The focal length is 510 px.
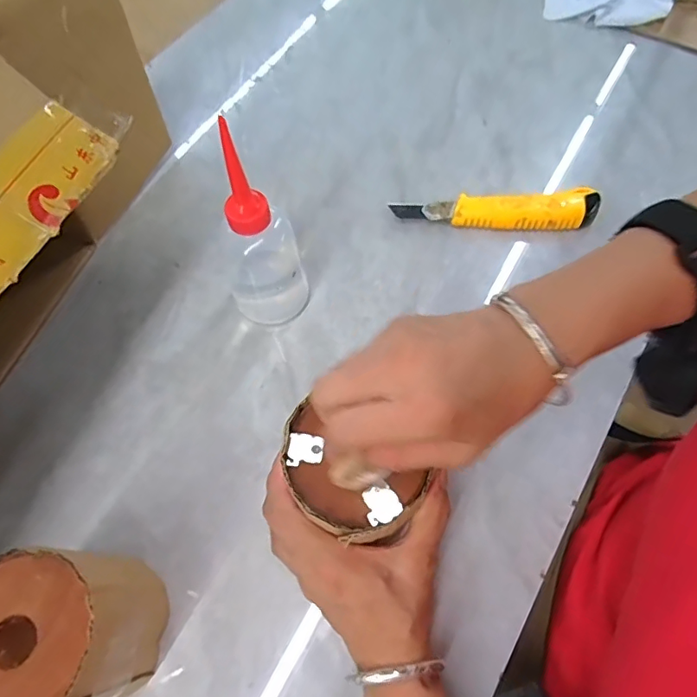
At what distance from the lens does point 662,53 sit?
1.895 ft

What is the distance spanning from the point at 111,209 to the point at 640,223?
425 mm

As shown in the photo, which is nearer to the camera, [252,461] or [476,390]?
[476,390]

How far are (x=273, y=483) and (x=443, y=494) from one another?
0.325 ft

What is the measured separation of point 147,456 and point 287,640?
16.4cm

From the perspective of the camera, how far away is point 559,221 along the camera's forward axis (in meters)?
0.457

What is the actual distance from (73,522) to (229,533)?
0.112 metres

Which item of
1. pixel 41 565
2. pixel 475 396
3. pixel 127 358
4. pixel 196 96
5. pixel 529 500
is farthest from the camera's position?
pixel 196 96

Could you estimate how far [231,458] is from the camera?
0.380 meters

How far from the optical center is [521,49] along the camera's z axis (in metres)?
0.588

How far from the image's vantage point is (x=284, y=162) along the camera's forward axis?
50.8 cm

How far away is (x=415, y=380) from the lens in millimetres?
217

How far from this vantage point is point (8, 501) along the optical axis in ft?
1.212

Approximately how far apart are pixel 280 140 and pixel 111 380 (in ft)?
0.957

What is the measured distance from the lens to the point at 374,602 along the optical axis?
0.279 metres

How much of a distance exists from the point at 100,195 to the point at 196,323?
14.9 cm

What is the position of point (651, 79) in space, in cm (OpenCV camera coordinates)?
(33.3, -29.6, 55.8)

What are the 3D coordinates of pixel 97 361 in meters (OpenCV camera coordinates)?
(-0.209, 0.010, 0.421)

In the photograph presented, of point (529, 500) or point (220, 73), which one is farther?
point (220, 73)

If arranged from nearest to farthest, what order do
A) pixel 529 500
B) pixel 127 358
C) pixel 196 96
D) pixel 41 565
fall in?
pixel 41 565 → pixel 529 500 → pixel 127 358 → pixel 196 96

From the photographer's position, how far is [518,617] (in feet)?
1.077

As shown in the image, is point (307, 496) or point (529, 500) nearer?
point (307, 496)

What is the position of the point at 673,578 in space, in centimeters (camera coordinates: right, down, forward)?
(14.3, 10.1, 22.4)
